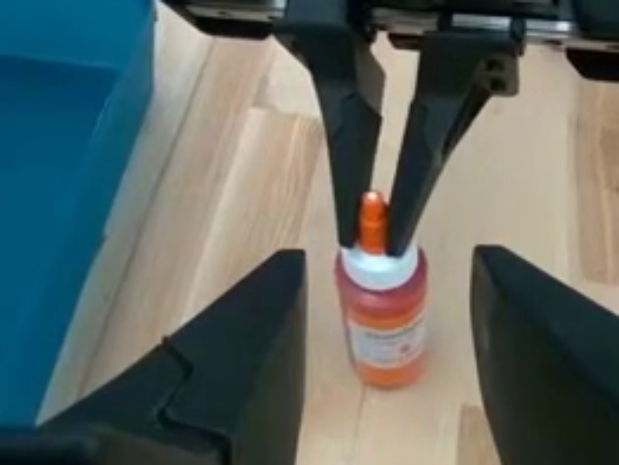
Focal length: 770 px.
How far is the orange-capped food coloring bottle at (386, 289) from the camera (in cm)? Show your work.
Actual size ≈ 3.2 cm
Edges: (340, 289), (425, 289)
Size in the image = 425 - 340 = 85 px
Depth = focal length × actual size / size in the image = 770 × 3.2 / 85 = 29.0 cm
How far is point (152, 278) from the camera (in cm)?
36.7
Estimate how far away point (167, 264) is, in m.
0.373
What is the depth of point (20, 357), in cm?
28.3
